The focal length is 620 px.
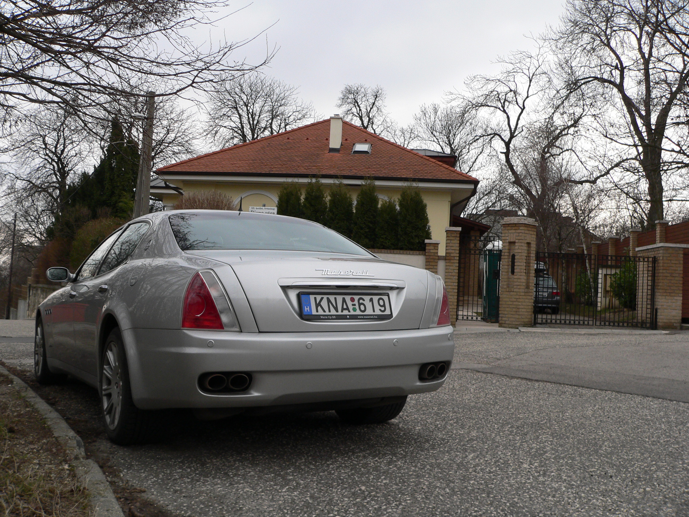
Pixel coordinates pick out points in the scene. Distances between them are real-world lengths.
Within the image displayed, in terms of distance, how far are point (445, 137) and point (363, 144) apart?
22.7 metres

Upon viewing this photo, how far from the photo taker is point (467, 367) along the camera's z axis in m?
7.64

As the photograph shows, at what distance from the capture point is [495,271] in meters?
15.7

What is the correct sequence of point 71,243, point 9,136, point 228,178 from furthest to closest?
1. point 71,243
2. point 228,178
3. point 9,136

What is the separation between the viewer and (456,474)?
10.8 ft

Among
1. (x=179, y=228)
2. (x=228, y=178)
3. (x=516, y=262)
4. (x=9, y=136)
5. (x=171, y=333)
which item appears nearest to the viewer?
(x=171, y=333)

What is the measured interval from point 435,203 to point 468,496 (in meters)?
20.2

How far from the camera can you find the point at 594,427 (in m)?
4.52

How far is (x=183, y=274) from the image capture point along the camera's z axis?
3262mm

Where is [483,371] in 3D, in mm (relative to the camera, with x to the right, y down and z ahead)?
(1651, 1344, 7340)

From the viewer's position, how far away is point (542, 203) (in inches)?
1123

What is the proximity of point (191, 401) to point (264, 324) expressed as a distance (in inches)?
20.7

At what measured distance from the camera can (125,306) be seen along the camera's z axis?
358 cm

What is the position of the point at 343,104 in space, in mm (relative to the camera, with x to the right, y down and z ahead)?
(-52, -12326, 49281)

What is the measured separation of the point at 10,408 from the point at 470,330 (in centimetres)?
1094

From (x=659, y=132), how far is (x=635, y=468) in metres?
23.5

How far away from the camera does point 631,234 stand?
76.2ft

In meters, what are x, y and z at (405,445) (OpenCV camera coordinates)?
(0.38, 1.17, 3.86)

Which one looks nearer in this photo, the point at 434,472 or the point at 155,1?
the point at 434,472

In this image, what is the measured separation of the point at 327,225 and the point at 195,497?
16506 mm

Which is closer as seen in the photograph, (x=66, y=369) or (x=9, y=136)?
(x=66, y=369)

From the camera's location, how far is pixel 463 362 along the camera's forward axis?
8.18m

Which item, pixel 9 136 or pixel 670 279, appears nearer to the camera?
pixel 9 136
